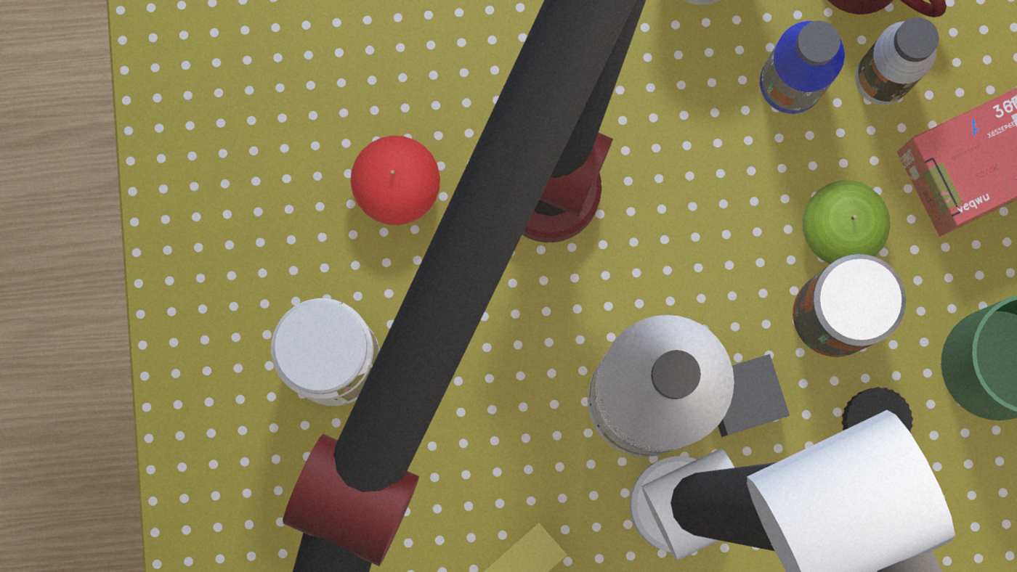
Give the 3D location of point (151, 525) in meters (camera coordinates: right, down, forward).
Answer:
(-0.273, 0.183, 1.612)

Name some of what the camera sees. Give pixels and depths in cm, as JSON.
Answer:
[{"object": "bottle", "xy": [802, 66], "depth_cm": 152.5}, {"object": "can", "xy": [849, 305], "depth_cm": 150.7}]

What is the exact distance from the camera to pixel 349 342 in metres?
1.493

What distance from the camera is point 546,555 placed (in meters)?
1.589

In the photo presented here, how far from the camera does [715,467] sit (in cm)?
140.5

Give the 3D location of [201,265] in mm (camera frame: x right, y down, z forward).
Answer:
(-237, -16, 1633)

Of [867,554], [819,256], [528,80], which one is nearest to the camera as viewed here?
[867,554]

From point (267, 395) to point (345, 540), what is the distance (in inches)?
13.99

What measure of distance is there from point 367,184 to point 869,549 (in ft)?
2.797

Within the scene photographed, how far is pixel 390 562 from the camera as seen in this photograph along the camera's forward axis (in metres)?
1.609

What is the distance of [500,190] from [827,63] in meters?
0.412

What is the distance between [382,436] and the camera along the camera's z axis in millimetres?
1263

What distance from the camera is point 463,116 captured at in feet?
5.397

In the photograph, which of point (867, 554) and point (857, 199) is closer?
point (867, 554)

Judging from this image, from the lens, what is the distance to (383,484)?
4.193ft

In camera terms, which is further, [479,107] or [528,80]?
[479,107]

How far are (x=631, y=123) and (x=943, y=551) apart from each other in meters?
0.406

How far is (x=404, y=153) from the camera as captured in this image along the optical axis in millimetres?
1582
